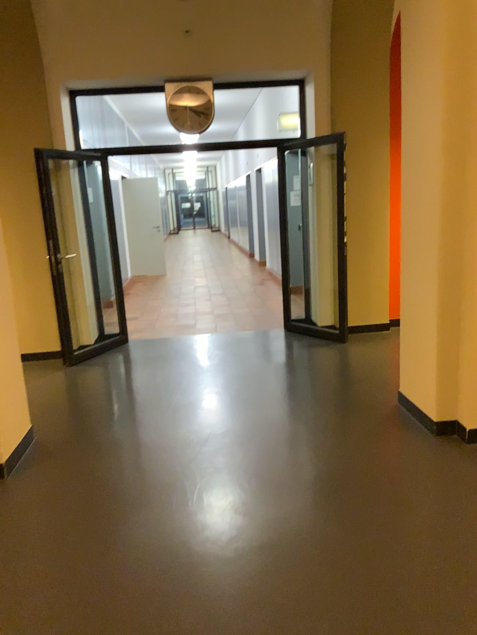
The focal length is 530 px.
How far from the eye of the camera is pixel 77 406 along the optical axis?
13.1ft

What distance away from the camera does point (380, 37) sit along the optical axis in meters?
4.15

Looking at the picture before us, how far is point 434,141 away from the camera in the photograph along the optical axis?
2.84 metres

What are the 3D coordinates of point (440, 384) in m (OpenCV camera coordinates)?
(1.17, 0.43, 3.05)

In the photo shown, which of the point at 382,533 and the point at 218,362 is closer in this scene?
the point at 382,533

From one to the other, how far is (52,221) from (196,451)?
2.76 metres

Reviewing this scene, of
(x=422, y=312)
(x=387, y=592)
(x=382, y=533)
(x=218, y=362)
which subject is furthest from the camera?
(x=218, y=362)

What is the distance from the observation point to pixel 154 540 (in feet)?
7.62

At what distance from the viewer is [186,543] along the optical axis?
2299 mm

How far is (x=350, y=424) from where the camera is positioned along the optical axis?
3406 millimetres

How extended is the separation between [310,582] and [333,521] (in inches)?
16.1

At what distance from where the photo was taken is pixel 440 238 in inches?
115

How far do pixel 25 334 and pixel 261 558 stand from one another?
3.31 meters

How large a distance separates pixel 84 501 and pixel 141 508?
32 centimetres

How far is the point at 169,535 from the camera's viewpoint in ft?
7.73

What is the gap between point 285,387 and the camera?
4.16 m

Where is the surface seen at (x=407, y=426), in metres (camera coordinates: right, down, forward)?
(1.06, 0.73, 3.31)

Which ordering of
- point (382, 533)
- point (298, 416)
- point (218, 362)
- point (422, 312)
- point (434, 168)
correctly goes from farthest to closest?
point (218, 362)
point (298, 416)
point (422, 312)
point (434, 168)
point (382, 533)

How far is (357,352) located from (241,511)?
8.83ft

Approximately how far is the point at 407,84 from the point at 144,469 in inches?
108

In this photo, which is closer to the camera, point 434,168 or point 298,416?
point 434,168

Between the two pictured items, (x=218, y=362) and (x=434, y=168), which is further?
(x=218, y=362)

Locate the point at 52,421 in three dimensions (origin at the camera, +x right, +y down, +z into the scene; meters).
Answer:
(-1.30, 0.78, 3.71)
